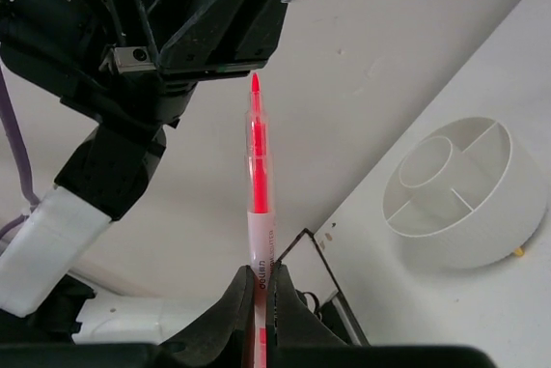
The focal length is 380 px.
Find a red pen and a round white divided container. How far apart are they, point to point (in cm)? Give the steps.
Red pen: pixel (261, 215), depth ≈ 13.0 cm
Round white divided container: pixel (465, 196), depth ≈ 36.3 cm
Difference across the image ≈ 18.6 cm
Depth difference = 36.3 − 13.0 = 23.3 cm
Straight-line distance = √(difference across the image² + depth difference²) = √(18.6² + 23.3²) = 29.8 cm
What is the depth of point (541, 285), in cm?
34.4
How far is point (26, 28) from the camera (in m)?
0.23
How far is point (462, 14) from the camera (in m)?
0.62
